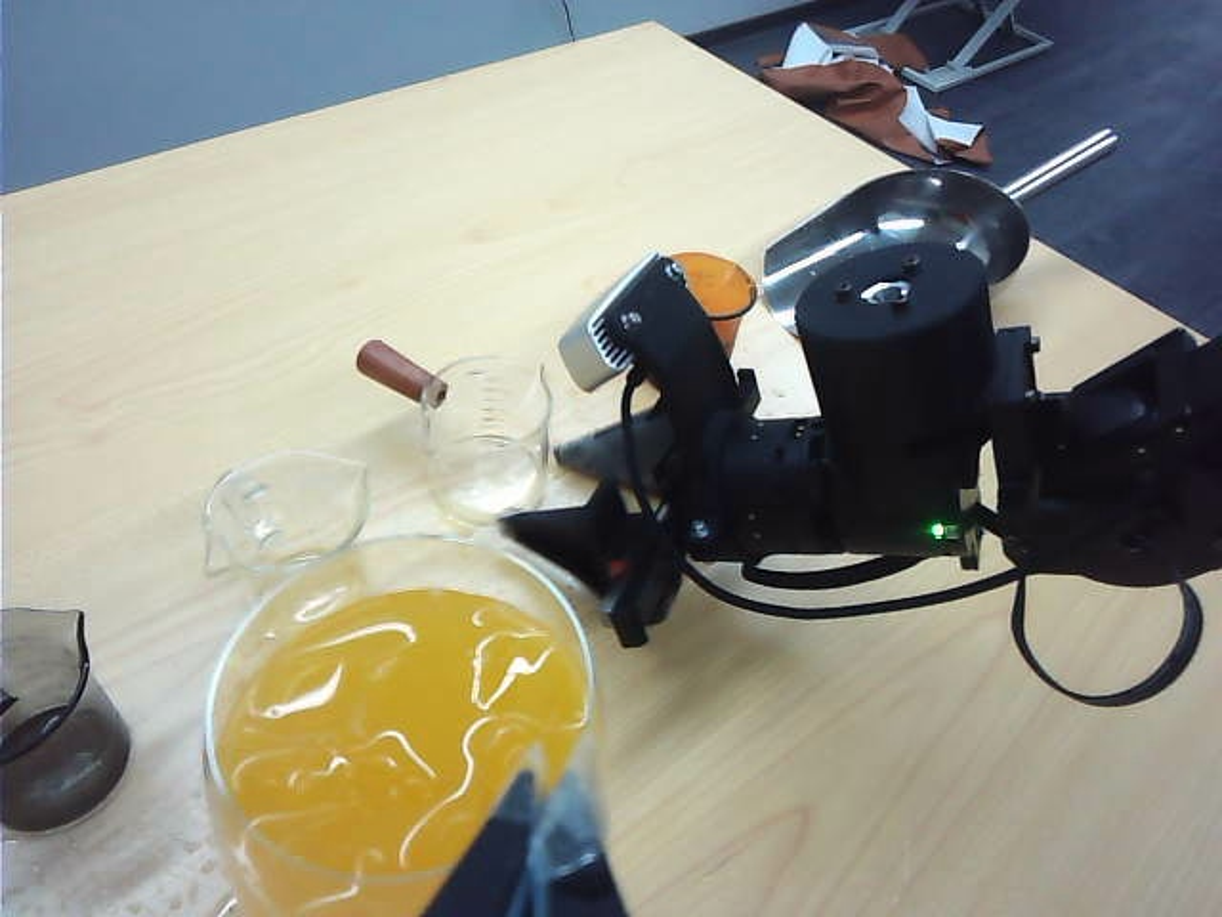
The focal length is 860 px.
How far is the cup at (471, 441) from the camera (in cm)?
44.4
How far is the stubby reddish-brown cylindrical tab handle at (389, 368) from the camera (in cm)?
43.0
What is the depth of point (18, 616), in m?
0.298
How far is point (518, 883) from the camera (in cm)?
8.0
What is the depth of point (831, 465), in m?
0.321
